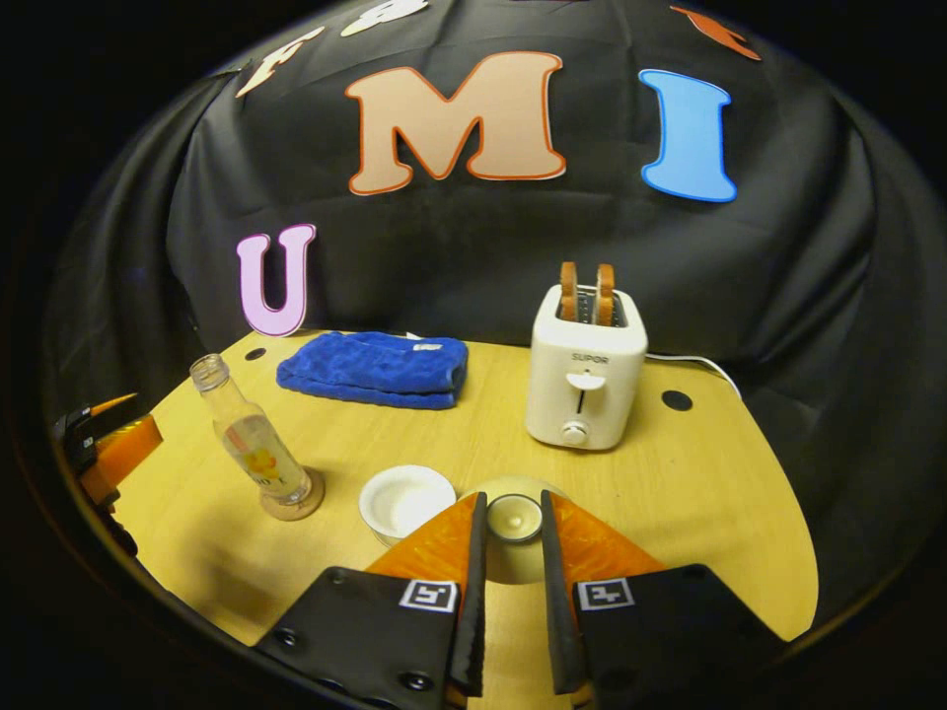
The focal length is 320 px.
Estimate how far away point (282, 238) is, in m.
0.52
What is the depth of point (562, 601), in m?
0.06
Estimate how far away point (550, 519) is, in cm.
11.4
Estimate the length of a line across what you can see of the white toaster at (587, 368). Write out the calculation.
True span ~ 11.5 cm
Edges: (530, 364), (639, 372)
Apparent span = sqrt((639 - 530)**2 + (372 - 364)**2) = 109 px
